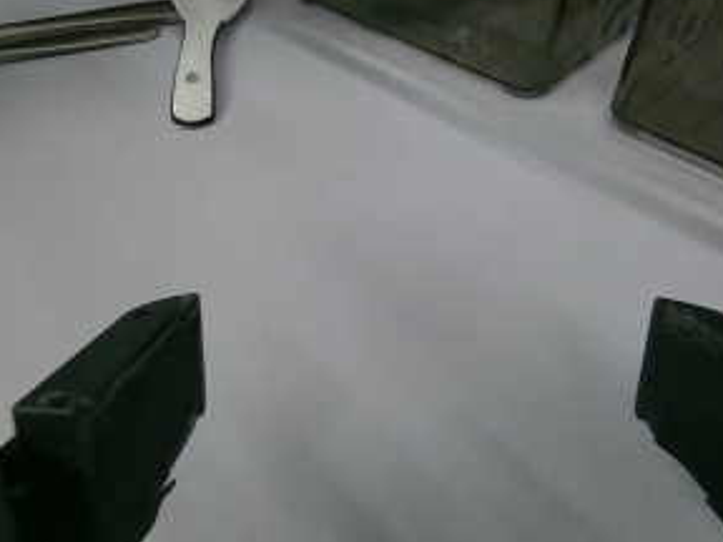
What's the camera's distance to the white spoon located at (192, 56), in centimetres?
Its depth is about 23.2 centimetres.

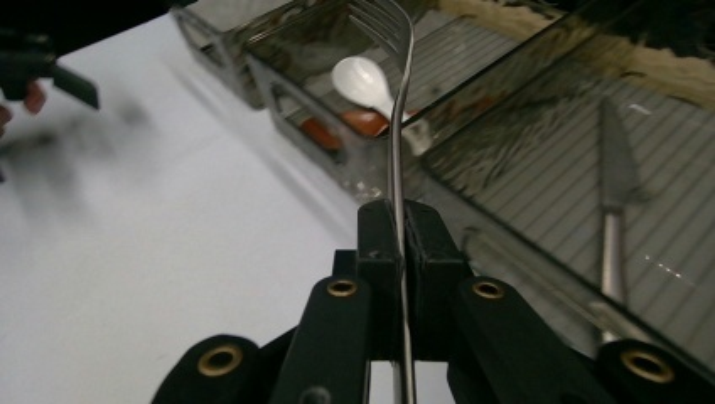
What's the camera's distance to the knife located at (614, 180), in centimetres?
Its depth is about 24.1 centimetres.

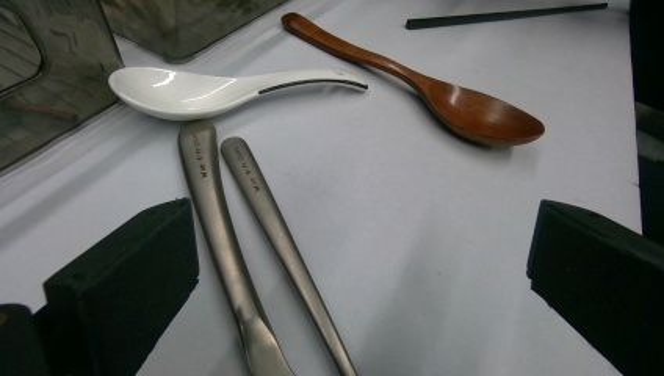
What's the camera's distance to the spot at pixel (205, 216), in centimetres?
Its depth is about 14.0 centimetres.

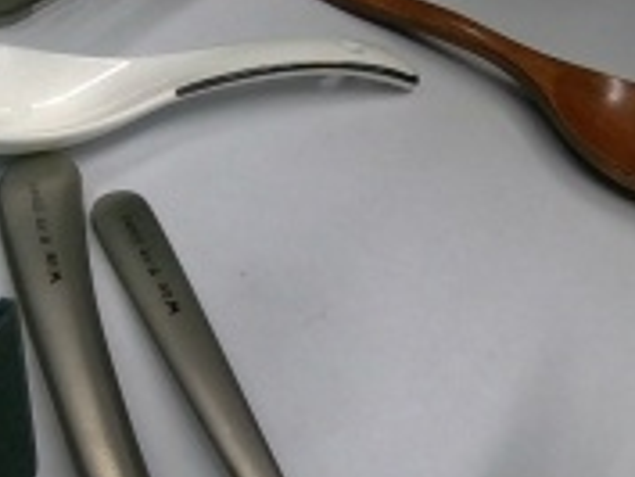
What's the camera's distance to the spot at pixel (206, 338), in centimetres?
Its depth is about 15.4 centimetres.

